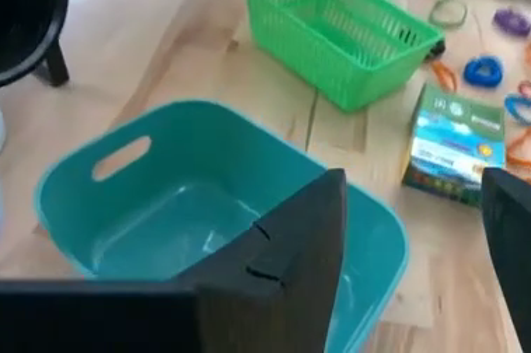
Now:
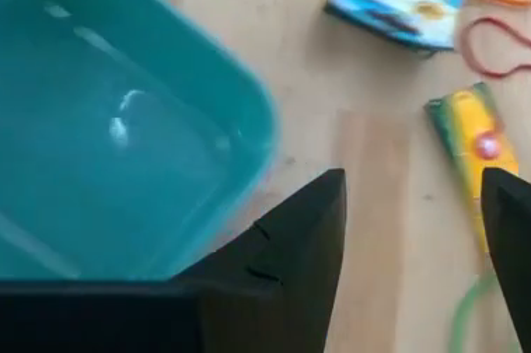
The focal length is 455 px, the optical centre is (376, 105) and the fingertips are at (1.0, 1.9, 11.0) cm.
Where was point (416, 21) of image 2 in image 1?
[477, 178]
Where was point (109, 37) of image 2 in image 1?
[259, 205]
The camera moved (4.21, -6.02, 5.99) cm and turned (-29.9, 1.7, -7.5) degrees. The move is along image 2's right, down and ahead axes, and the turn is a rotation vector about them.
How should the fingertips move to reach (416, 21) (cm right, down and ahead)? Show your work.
Same point in image 1: (477, 178)
Lens distortion: small
With the camera's turn undone = (477, 178) rotated by (29.9, -1.7, 7.5) degrees = (473, -54)
Parallax in y = -54 - 21 = -75 px
Pixels from centre = -54 - 105 = -159 px
Depth = (focal length * move down - pixels from centre * move ahead) / parallax = (455 * (-6.02) - (-159) * 5.99) / (-75) = (-2739.1 - (-952.41)) / (-75) = -1786.69 / (-75) = 23.8 cm
Right of the camera = (x - centre x) * depth / focal length = (416 - 376) * 23.8 / 455 = 2.1 cm
Down from the camera = (y - centre y) * depth / focal length = (21 - 105) * 23.8 / 455 = -4.4 cm
Offset = (right, down, depth) - fingertips = (2.1, -4.4, 23.8) - (1.0, 1.9, 11.0) = (1.1, -6.3, 12.8) cm
Would closing now pinch that exact spot? no
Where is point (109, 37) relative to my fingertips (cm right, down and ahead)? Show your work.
Same point in image 1: (259, 205)
Lens distortion: small
With the camera's turn undone = (259, 205) rotated by (29.9, -1.7, 7.5) degrees = (244, -56)
Parallax in x = 244 - 109 = 135 px
Pixels from centre = 244 - 376 = -132 px
Depth = (focal length * move right - pixels from centre * move ahead) / parallax = (455 * 4.21 - (-132) * 5.99) / 135 = (1915.55 - (-790.68)) / 135 = 2706.23 / 135 = 20.0 cm
Right of the camera = (x - centre x) * depth / focal length = (109 - 376) * 20.0 / 455 = -11.7 cm
Down from the camera = (y - centre y) * depth / focal length = (37 - 105) * 20.0 / 455 = -3.0 cm
Offset = (right, down, depth) - fingertips = (-11.7, -3.0, 20.0) - (1.0, 1.9, 11.0) = (-12.7, -4.9, 9.0) cm
Would closing now pinch that exact spot? no
